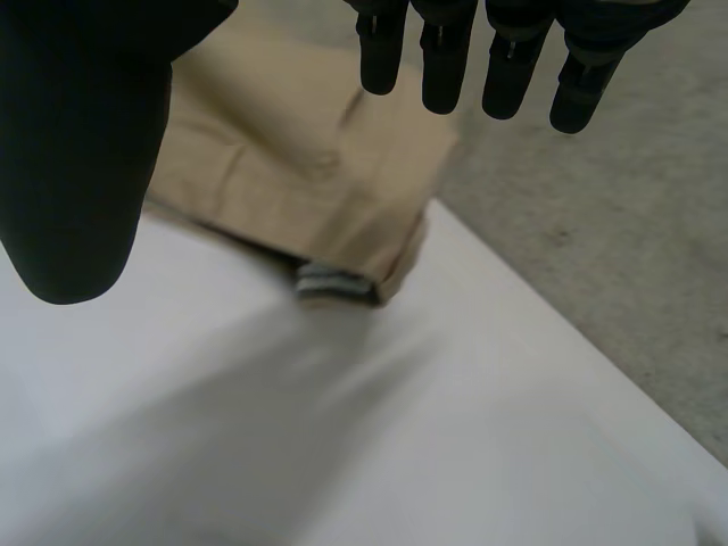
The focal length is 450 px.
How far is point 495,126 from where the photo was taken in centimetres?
58.7

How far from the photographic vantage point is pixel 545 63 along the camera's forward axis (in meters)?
0.53
